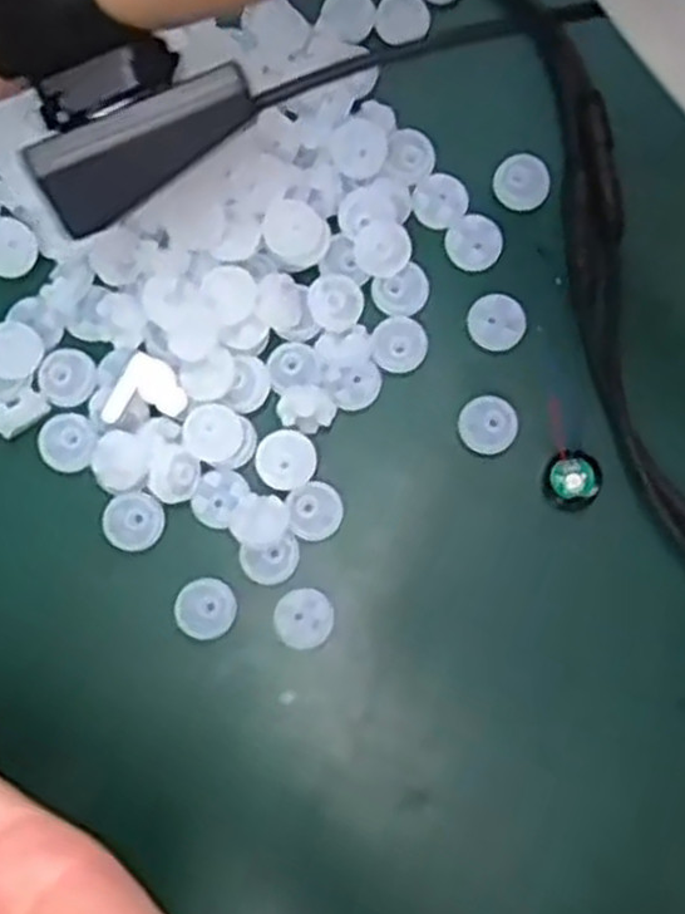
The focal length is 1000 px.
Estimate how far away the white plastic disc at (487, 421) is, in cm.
36.9
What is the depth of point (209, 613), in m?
0.353
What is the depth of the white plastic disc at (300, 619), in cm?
35.7
